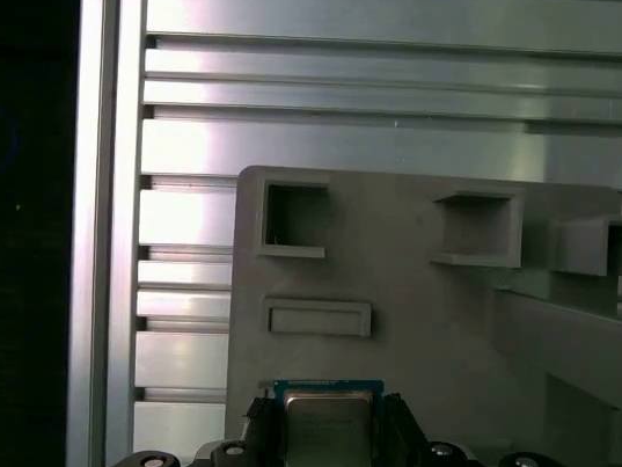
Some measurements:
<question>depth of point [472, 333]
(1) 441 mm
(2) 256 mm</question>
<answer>(2)</answer>
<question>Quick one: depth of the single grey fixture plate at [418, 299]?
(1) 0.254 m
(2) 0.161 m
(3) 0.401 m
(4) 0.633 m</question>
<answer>(1)</answer>
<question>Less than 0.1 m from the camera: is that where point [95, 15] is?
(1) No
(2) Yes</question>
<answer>(1)</answer>
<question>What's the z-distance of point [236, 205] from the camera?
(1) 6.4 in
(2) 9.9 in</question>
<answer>(2)</answer>
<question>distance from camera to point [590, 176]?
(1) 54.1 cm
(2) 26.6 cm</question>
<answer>(2)</answer>
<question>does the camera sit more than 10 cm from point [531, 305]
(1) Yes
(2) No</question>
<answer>(1)</answer>
